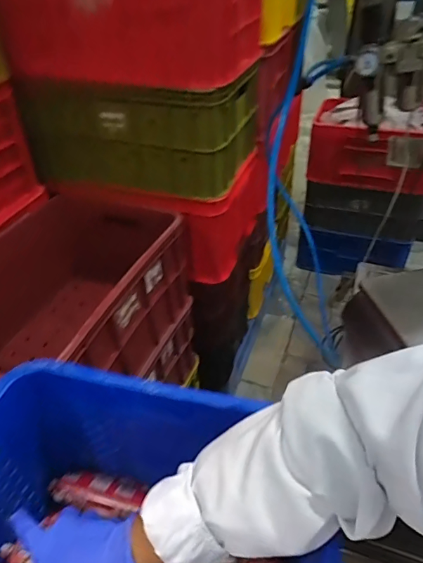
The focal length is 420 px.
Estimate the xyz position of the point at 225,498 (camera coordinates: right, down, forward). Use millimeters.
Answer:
(10, 153, 295)

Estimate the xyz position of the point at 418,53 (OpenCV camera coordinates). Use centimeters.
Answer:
(33.5, -37.0, 67.8)

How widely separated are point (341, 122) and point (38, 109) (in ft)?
3.69

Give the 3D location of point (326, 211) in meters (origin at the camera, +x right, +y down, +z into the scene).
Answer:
(0.499, -0.304, 1.820)

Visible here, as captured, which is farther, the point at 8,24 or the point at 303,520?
the point at 8,24

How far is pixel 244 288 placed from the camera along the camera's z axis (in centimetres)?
145.1

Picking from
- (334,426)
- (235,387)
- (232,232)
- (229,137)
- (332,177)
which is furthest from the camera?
(332,177)

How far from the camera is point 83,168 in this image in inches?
40.76

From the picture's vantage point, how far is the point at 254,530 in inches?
11.41

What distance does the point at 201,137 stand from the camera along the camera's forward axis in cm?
87.4

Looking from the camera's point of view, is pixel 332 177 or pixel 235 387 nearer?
pixel 235 387

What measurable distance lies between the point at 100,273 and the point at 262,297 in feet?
2.42

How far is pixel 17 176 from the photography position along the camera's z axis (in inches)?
36.21

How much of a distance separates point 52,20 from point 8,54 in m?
0.13

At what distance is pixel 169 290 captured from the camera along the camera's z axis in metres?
0.94

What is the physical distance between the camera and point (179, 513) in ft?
1.02

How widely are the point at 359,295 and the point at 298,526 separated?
502 millimetres

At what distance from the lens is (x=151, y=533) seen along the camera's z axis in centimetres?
31.1

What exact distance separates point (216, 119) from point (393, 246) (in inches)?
48.04

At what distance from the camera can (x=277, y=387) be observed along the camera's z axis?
1.66m

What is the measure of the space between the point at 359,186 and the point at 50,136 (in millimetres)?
1286

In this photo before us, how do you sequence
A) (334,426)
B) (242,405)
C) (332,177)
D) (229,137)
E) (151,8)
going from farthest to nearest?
(332,177), (229,137), (151,8), (242,405), (334,426)

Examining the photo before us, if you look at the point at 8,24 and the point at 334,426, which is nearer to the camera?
the point at 334,426
